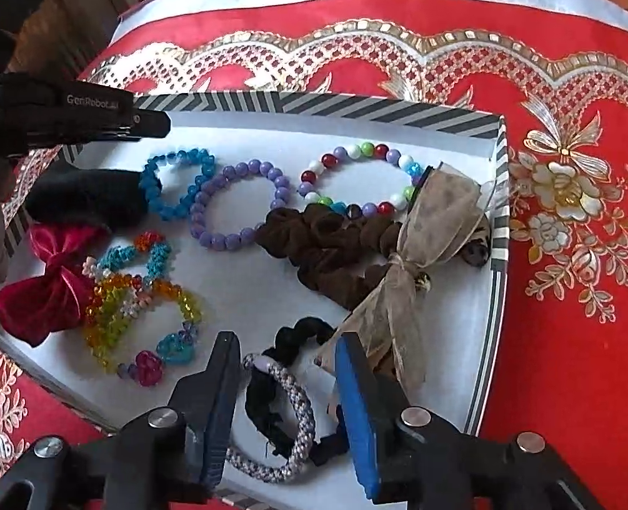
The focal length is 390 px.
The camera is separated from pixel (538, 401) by 152 mm.
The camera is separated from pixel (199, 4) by 327 mm.
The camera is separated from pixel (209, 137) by 282 mm.
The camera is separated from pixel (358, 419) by 87 mm.
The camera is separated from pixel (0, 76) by 100 mm.
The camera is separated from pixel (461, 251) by 194 mm.
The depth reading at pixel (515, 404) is 155 mm.
